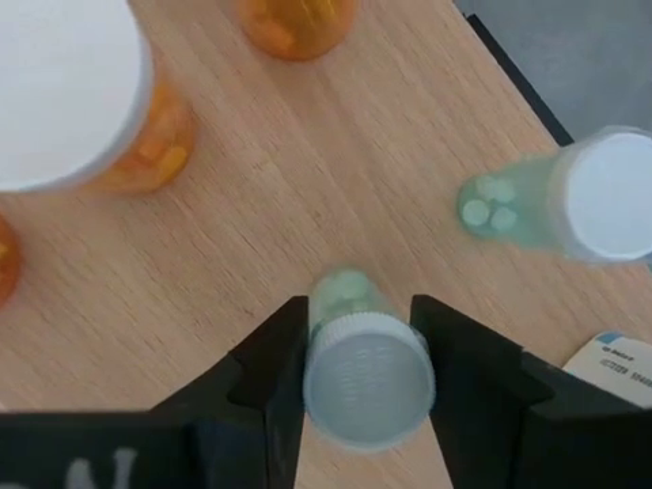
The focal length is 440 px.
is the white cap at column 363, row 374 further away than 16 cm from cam nope
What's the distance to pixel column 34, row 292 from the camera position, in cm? 13.8 cm
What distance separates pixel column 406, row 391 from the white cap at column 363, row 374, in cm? 0.9 cm
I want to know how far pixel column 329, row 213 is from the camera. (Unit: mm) 144 mm
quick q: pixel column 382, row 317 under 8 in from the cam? yep
